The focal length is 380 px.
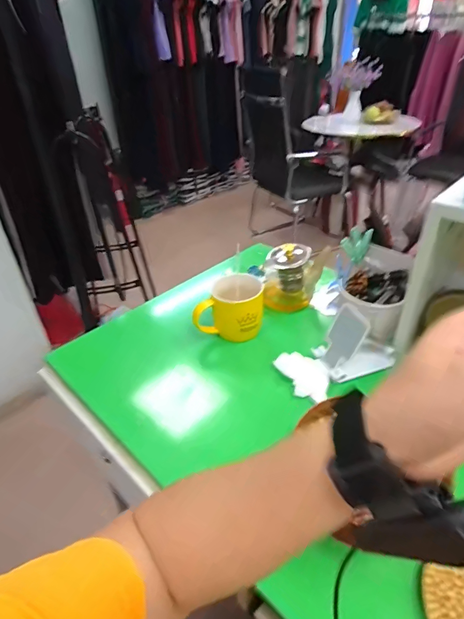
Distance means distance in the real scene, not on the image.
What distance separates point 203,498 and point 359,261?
0.501 metres

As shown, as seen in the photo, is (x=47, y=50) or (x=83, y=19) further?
(x=83, y=19)

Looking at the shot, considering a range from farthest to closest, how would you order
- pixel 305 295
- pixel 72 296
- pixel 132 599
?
pixel 72 296
pixel 305 295
pixel 132 599

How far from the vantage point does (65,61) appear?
4.043 feet

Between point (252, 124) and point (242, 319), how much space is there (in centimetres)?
186.4

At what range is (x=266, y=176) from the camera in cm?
233.5

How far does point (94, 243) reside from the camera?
157.3cm

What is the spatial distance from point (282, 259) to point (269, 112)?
1727mm

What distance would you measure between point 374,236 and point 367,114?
1.851 meters

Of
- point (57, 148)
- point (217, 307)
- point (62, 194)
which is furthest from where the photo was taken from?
point (62, 194)

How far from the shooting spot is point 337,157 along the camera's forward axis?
2201mm

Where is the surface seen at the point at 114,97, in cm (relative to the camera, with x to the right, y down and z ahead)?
(-72.7, -130.8, 237.2)

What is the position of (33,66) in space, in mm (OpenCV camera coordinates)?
(-578, -710, 1120)

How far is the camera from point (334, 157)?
7.276 ft

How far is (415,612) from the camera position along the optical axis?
342 millimetres

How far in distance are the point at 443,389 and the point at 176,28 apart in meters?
2.743

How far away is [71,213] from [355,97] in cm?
168.5

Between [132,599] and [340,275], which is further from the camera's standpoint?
[340,275]

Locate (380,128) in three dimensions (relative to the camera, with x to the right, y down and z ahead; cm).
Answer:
(82.9, -100.8, 214.0)

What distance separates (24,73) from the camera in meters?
1.113

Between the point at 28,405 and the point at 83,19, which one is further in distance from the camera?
the point at 83,19

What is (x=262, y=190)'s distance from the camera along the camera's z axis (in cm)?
244.3

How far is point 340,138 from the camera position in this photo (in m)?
2.247
